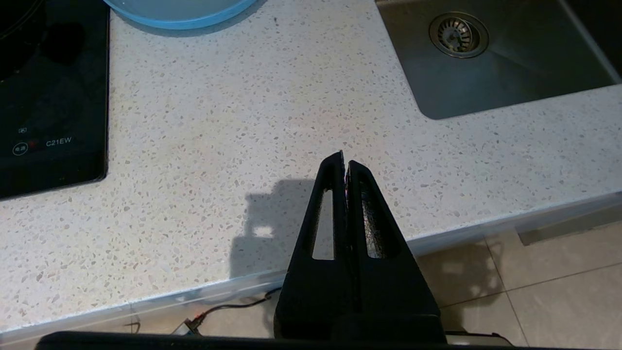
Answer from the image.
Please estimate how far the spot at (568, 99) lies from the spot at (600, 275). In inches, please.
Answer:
40.5 in
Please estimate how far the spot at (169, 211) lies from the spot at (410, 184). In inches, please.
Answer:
8.0 in
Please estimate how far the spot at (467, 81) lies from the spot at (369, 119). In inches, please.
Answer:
15.0 in
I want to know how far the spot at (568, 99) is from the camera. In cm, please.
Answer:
30.1 cm
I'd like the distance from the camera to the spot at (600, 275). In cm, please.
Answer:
98.6 cm
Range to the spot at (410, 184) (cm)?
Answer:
26.9 cm
